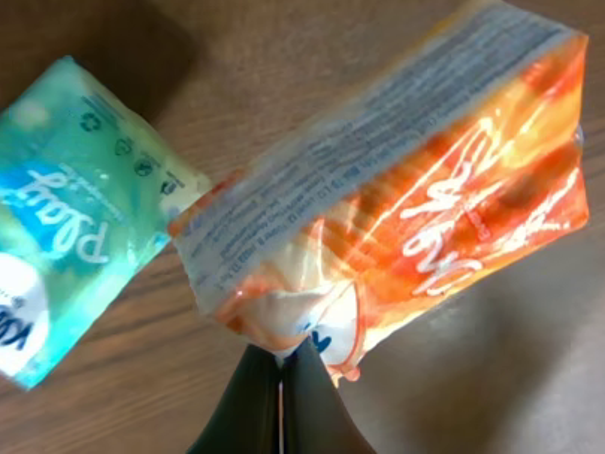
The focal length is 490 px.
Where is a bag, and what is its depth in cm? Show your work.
Position in the image: (422, 185)
Endpoints: (232, 329), (583, 70)
Size in pixels = √((583 − 232)² + (329 − 70)²) = 436 px
Real size ≈ 6.9 cm
Distance from the camera = focal length × real size / size in pixels = 490 × 6.9 / 436 = 7.8 cm
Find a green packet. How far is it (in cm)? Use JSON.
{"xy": [9, 257], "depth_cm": 12.4}
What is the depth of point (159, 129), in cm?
15.8
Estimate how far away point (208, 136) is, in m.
0.16
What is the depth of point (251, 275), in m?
0.07
